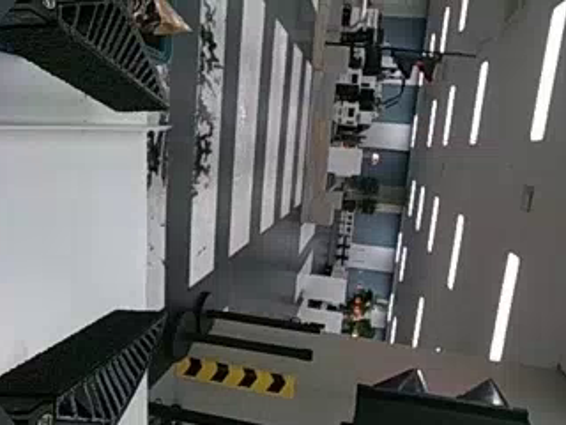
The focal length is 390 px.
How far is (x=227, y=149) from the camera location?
3018 mm

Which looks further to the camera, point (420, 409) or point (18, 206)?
point (420, 409)

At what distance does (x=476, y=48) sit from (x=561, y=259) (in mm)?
4844

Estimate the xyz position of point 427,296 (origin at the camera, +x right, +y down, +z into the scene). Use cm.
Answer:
(310.6, 181.1, 809.0)

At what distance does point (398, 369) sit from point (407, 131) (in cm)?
1233.1

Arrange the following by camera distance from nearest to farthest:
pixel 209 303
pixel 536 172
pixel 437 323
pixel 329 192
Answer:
1. pixel 209 303
2. pixel 536 172
3. pixel 437 323
4. pixel 329 192

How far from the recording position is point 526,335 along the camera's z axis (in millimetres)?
3374

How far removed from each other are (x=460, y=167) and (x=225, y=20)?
524.1 cm

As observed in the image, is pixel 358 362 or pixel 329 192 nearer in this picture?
pixel 358 362

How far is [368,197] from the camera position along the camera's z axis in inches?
563.03

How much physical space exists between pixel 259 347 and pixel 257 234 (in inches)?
73.09

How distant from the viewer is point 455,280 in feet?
19.760

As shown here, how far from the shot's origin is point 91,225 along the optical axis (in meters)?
0.536

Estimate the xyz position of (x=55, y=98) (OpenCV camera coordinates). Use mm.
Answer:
(-260, -131, 452)

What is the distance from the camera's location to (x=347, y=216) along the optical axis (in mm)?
14592

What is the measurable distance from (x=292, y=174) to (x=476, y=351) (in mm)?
3376

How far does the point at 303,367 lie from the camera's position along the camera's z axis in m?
2.639

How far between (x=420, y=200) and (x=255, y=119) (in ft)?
27.572

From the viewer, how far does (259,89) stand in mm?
3622

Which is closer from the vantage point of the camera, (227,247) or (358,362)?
(358,362)

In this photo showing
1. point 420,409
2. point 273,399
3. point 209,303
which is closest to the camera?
point 420,409

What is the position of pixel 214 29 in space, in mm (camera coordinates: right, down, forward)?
(-448, -1216, 2556)

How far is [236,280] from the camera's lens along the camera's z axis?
11.927ft
